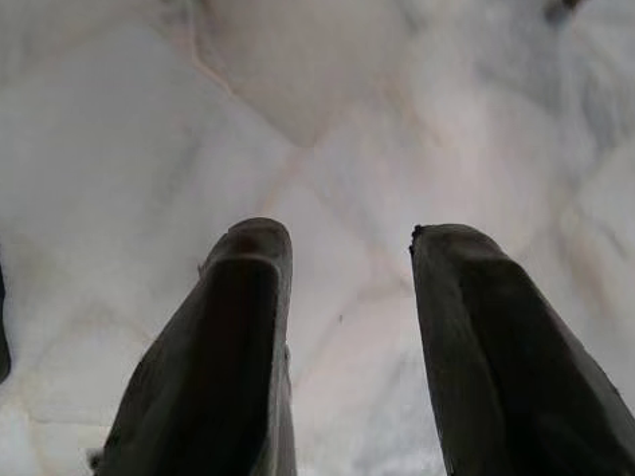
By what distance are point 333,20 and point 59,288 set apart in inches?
17.66

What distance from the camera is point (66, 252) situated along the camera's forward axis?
2.055 feet

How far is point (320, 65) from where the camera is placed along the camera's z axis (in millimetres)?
622

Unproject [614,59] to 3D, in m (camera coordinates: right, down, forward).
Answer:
(0.362, -0.218, 0.644)

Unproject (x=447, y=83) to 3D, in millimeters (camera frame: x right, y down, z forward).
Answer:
(156, -185, 635)

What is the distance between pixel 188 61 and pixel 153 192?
158mm

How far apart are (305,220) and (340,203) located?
0.047m

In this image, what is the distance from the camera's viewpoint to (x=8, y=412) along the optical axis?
2.119 ft

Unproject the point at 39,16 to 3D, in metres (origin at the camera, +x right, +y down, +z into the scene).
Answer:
(-0.317, -0.252, 0.595)

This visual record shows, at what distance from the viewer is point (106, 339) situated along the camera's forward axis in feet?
2.107

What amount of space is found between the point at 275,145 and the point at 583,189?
38.2 centimetres

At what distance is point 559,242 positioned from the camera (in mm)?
670

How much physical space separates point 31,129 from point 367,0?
0.416 metres

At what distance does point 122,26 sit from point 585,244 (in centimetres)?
61.7

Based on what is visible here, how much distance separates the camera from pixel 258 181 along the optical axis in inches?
24.93

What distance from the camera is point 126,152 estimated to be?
0.619 metres

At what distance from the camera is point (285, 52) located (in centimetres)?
61.7

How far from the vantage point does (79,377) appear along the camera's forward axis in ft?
2.119
